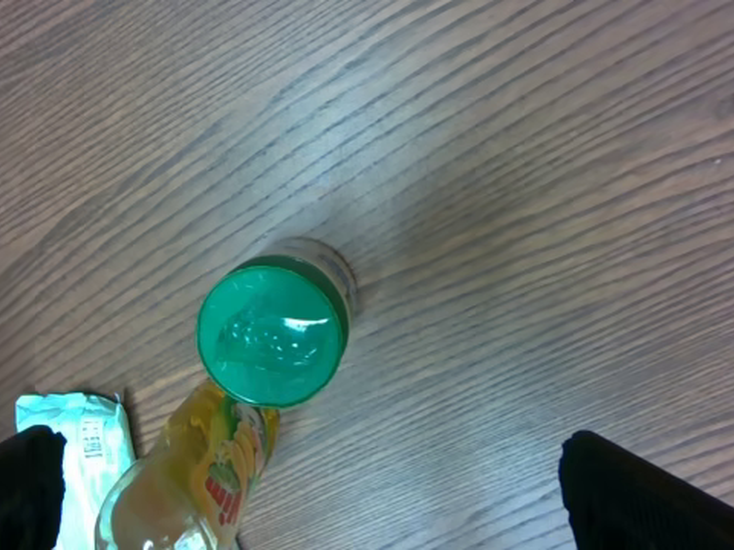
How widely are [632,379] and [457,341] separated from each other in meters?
0.100

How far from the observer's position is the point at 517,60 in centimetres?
26.2

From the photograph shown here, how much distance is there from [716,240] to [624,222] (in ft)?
0.157

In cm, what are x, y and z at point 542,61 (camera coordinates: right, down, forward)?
(8.9, -11.0, 26.2)

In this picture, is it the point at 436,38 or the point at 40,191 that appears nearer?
the point at 436,38

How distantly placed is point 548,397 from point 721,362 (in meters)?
0.094

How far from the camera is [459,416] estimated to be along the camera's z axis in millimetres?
304

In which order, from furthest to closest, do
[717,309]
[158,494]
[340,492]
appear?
1. [340,492]
2. [717,309]
3. [158,494]

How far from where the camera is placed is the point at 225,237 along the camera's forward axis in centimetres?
28.7

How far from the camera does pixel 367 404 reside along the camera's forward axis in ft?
1.001

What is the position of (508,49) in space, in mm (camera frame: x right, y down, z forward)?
(72, -116, 261)

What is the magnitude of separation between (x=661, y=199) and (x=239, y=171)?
22.9 cm

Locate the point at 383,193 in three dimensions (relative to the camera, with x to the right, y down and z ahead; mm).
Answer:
(8, -46, 278)

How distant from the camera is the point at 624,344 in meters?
0.291

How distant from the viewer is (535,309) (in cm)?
28.9

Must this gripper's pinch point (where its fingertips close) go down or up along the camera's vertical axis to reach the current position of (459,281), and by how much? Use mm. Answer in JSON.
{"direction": "up", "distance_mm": 30}

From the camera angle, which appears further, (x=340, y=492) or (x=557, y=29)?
(x=340, y=492)

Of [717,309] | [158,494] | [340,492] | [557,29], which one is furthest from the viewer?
[340,492]

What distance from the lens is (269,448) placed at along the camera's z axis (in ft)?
0.979

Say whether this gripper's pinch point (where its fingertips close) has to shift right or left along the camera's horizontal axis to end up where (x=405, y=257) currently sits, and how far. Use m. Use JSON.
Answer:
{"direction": "right", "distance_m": 0.030}

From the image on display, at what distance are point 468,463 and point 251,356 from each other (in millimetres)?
169

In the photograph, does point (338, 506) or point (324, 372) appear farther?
point (338, 506)

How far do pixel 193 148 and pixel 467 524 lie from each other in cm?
28.5

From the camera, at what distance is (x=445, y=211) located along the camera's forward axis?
27.9 cm

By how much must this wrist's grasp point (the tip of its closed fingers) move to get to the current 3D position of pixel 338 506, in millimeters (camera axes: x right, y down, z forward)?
(-10, 116, 226)

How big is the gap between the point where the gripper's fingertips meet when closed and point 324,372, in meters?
0.118

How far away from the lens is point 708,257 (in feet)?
0.916
